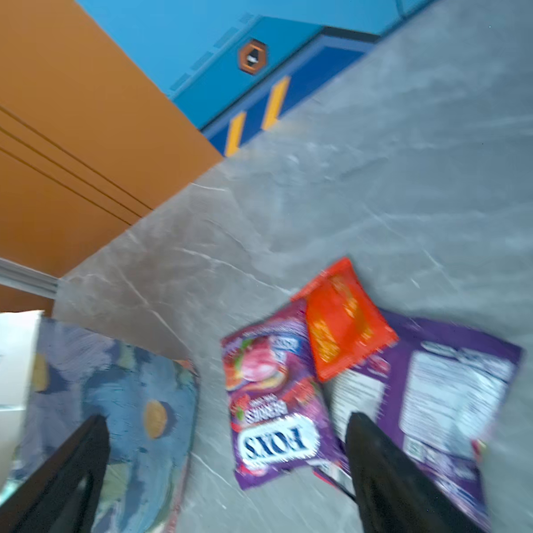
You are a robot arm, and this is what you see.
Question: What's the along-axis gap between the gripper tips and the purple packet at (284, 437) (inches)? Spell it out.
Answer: Five inches

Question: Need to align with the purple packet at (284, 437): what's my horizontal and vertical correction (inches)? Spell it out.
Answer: Right by two inches; down by eight inches

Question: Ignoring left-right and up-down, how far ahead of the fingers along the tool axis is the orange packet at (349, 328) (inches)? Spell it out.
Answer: Seven inches

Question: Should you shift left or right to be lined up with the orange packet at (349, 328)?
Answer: Right

